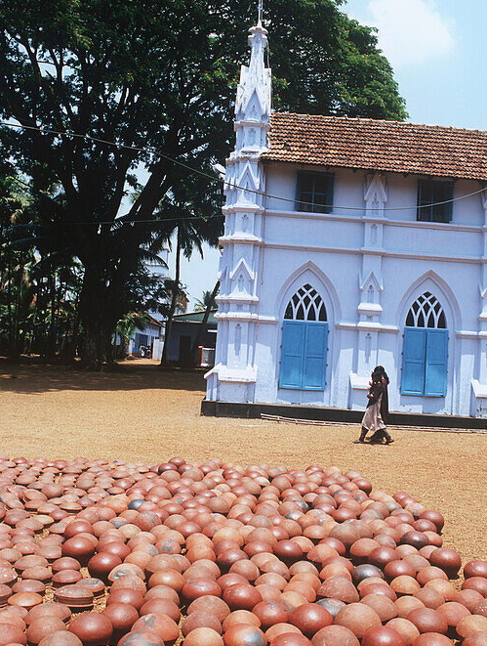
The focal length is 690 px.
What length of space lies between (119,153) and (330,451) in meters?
17.8

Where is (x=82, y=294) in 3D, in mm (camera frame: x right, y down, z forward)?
(-7108, -1271, 30501)

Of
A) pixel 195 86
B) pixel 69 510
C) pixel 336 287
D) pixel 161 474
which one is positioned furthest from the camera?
pixel 195 86

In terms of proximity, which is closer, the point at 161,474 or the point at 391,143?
the point at 161,474

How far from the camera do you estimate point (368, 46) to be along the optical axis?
27500mm

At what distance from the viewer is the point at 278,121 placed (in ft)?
62.7

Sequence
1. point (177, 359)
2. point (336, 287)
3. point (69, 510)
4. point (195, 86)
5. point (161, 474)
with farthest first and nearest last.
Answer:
point (177, 359) > point (195, 86) > point (336, 287) > point (161, 474) > point (69, 510)

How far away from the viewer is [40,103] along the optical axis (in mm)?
24174

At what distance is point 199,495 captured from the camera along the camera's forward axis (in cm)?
735

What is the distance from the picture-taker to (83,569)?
18.8ft

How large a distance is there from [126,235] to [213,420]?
13966mm

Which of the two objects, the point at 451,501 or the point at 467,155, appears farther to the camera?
the point at 467,155

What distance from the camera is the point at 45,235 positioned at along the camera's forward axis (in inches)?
1254

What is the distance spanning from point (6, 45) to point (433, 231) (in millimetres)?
15225

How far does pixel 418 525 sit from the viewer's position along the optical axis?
6506mm

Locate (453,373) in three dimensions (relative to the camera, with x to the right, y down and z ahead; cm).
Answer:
(560, 134, 1851)

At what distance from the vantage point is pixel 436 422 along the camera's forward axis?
17990 mm

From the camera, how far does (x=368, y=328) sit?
59.2 feet

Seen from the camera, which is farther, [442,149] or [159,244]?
[159,244]

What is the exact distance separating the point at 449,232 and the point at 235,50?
11676mm

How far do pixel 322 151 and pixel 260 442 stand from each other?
8372 millimetres

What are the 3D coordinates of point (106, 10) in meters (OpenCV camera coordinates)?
(-4.44, -10.15, 22.01)

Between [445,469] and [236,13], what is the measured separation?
62.1 feet
